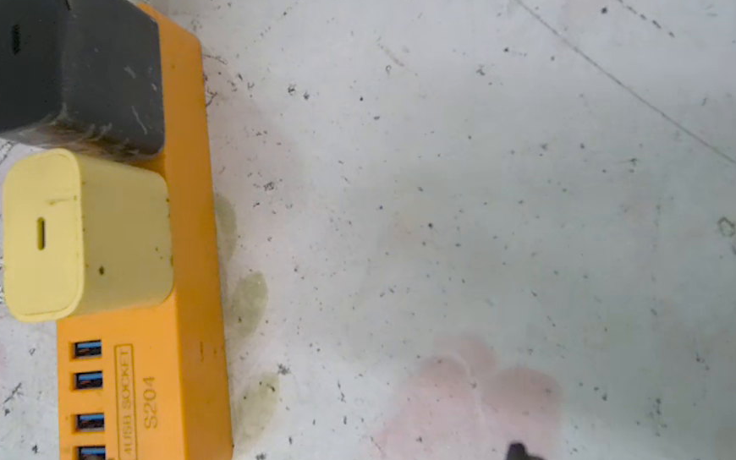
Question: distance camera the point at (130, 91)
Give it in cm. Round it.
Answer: Around 16 cm.

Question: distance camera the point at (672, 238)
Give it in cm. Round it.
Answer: Around 18 cm.

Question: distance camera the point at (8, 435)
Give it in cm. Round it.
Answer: Around 23 cm.

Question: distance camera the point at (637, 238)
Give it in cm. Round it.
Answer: Around 18 cm.

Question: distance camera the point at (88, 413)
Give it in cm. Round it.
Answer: Around 18 cm.

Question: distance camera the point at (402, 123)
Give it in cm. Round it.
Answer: Around 20 cm.

